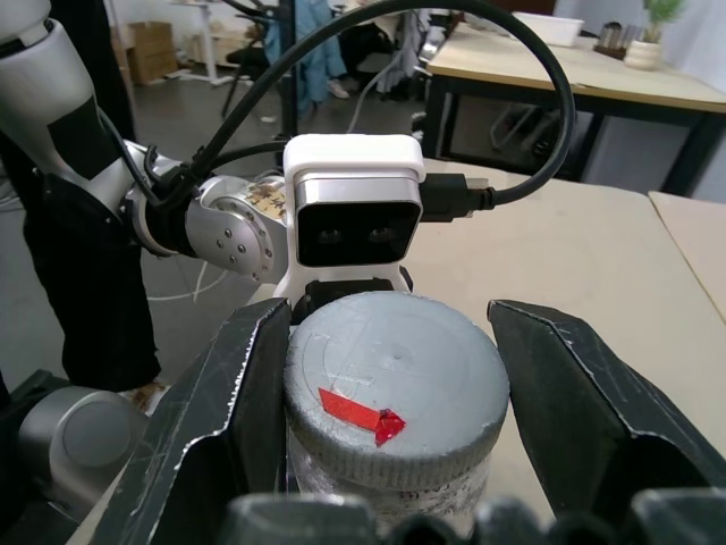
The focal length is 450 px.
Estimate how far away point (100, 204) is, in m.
0.290
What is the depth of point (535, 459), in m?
0.082
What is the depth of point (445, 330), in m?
0.095
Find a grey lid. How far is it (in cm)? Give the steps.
Pixel: (394, 351)
Edges: (286, 391), (507, 391)
Size in the image = 507 - 286 = 221 px
True size ≈ 4.1 cm
Depth = focal length · true size / size in the image = 450 · 4.1 / 221 = 8.3 cm
